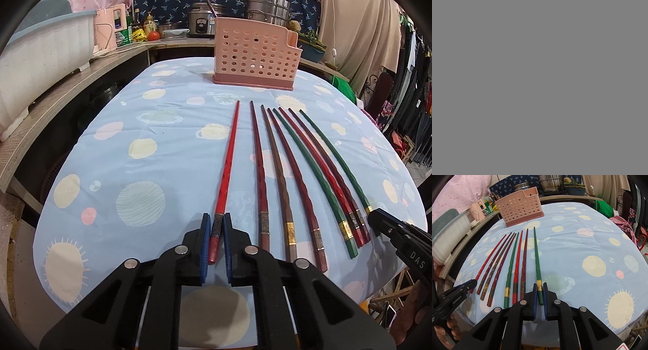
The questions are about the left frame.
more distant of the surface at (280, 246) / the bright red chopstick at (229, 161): The bright red chopstick at (229, 161)
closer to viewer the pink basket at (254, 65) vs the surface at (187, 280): The surface at (187, 280)
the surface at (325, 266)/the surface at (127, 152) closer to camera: The surface at (325, 266)
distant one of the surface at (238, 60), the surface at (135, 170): The surface at (238, 60)
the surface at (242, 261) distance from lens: 2.9 inches
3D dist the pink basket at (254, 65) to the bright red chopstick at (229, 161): 9.4 inches
